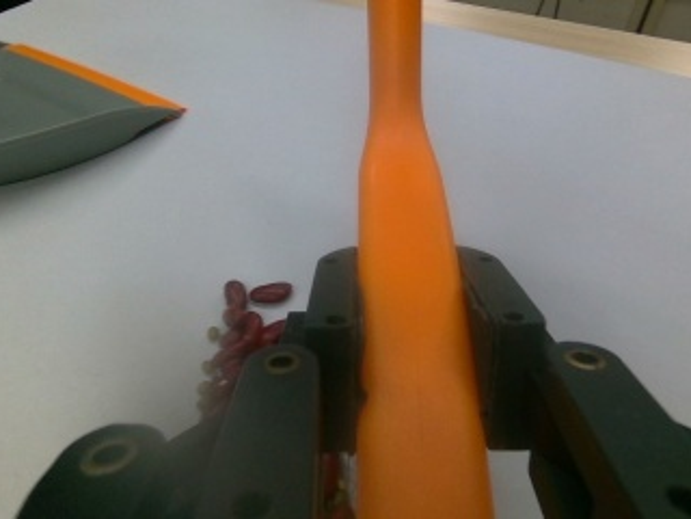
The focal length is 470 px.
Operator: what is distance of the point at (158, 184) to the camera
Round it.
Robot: 24 centimetres.
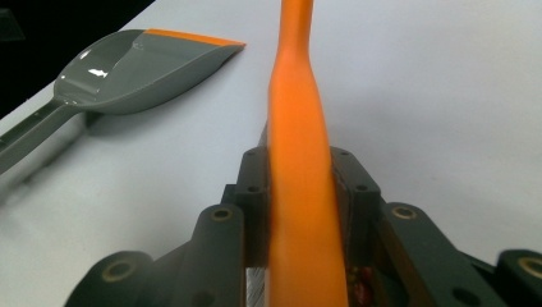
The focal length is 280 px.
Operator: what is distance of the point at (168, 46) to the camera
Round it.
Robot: 32 centimetres.
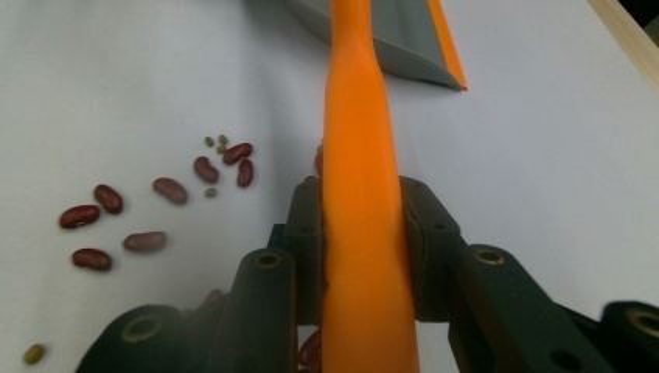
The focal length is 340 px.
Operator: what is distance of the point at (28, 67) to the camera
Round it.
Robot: 17 centimetres.
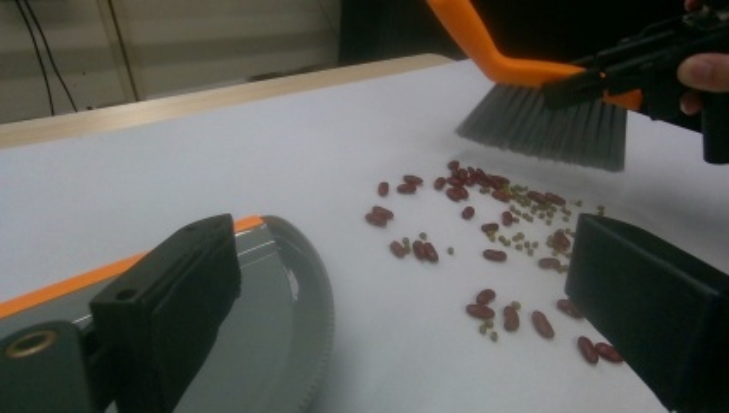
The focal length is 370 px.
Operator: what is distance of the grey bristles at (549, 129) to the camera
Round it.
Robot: 32 centimetres.
